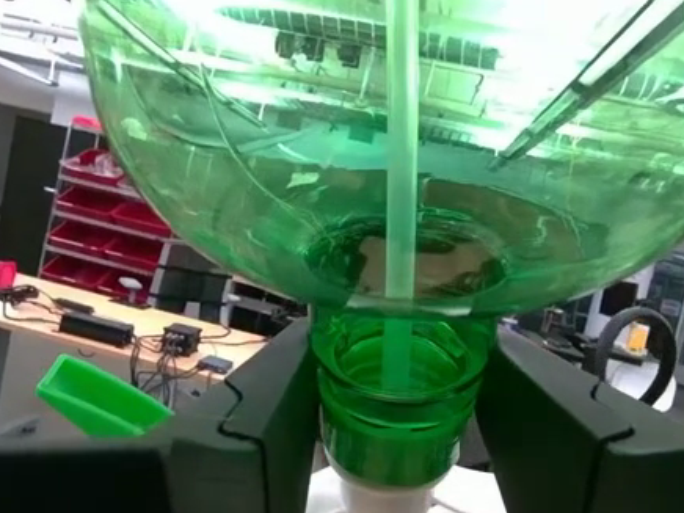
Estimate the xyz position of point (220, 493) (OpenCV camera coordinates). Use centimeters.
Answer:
(-1.2, 2.3, 4.9)

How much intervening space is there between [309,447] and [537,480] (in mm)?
39

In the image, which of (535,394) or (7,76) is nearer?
(535,394)

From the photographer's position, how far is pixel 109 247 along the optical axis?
192.46 inches

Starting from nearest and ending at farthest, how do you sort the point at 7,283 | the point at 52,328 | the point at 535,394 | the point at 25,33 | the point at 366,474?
the point at 535,394 → the point at 366,474 → the point at 52,328 → the point at 7,283 → the point at 25,33

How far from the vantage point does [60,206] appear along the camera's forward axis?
484.8cm

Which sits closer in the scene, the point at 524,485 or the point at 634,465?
the point at 634,465

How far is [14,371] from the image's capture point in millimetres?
3369

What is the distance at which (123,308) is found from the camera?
2.396 m

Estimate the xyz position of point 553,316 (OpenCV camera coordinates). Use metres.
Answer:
(1.732, 0.490, 4.125)

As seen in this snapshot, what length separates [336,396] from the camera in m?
0.091

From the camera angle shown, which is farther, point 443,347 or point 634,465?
point 443,347

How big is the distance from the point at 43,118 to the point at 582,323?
5400 millimetres

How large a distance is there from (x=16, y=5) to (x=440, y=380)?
20.200 feet

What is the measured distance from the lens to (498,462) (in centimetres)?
8.7

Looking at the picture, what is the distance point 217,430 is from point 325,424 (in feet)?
0.124

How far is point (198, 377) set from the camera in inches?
72.80

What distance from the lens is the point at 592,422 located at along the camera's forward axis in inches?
2.42

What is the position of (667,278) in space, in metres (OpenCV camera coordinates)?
(3.543, 0.240, 5.421)

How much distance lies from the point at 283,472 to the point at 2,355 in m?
2.769

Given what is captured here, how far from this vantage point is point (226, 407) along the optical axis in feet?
0.224

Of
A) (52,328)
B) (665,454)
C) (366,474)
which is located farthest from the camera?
(52,328)
